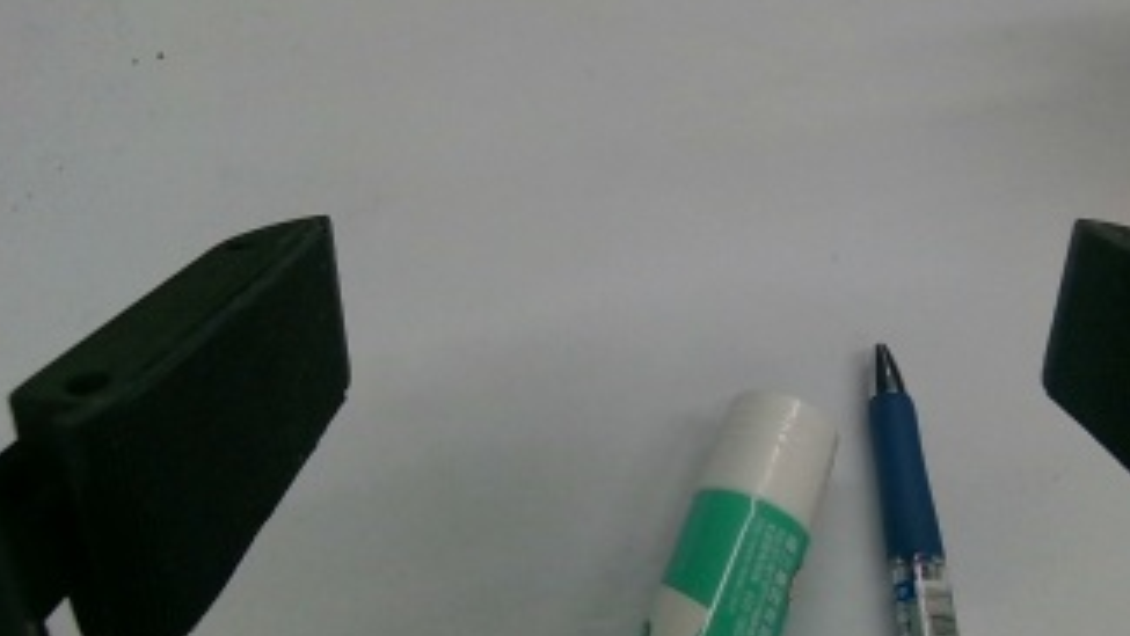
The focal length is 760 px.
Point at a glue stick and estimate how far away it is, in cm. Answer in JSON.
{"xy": [721, 606], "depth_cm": 13.8}
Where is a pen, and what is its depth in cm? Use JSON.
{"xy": [926, 623], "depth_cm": 15.3}
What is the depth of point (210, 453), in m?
0.070
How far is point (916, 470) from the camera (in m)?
0.174
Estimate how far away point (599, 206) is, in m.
0.225
